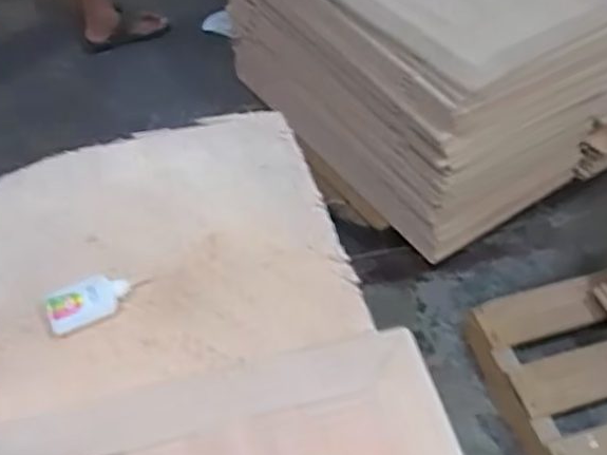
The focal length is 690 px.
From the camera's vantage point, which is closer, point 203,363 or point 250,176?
point 203,363

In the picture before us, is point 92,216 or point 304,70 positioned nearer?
point 92,216

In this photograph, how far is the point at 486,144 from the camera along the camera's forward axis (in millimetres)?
1184

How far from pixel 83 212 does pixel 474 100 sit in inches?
25.05

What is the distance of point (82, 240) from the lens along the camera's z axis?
700 millimetres

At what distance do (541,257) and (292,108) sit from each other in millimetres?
682

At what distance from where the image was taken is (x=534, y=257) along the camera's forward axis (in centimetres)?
164.6

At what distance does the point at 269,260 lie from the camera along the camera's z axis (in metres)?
0.681

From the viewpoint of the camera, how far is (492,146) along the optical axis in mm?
1204

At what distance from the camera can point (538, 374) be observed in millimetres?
1325

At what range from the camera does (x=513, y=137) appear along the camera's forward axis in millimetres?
1246

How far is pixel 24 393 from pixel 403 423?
327 millimetres

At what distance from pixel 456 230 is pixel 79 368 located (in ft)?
2.984

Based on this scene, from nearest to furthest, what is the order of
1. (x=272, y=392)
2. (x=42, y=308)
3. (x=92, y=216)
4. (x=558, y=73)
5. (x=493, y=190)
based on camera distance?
(x=272, y=392) < (x=42, y=308) < (x=92, y=216) < (x=558, y=73) < (x=493, y=190)

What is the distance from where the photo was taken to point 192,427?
22.20 inches

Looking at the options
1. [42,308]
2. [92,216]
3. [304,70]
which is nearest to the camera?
[42,308]

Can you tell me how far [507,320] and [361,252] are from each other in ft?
1.248

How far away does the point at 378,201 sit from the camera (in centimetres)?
157.0

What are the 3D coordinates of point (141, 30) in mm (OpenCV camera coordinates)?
(-516, -631, 2150)

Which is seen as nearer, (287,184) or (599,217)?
(287,184)

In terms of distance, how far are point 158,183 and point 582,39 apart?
773 millimetres

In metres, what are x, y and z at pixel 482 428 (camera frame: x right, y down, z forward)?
(0.345, 0.387, 1.364)

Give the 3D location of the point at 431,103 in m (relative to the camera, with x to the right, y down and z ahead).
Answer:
(0.206, -0.200, 1.123)
